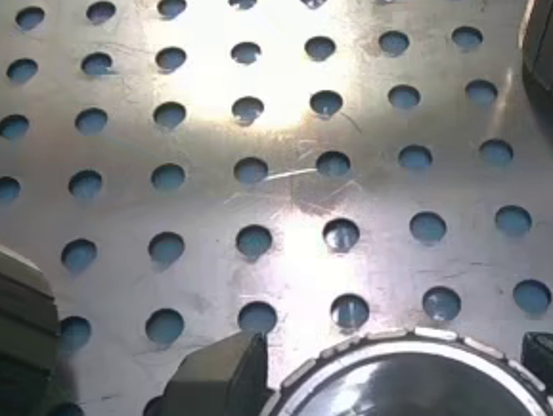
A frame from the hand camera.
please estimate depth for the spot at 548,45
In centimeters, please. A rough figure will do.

Around 15 cm.

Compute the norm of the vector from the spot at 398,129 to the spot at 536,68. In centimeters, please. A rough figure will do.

Around 3 cm.

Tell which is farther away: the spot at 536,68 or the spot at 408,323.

The spot at 536,68.

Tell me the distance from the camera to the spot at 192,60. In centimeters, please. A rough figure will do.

Around 17 cm.

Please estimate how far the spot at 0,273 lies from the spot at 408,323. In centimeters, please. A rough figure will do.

Around 6 cm.

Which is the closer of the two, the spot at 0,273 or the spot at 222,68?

The spot at 0,273.

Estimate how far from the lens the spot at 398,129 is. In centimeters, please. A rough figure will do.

Around 15 cm.

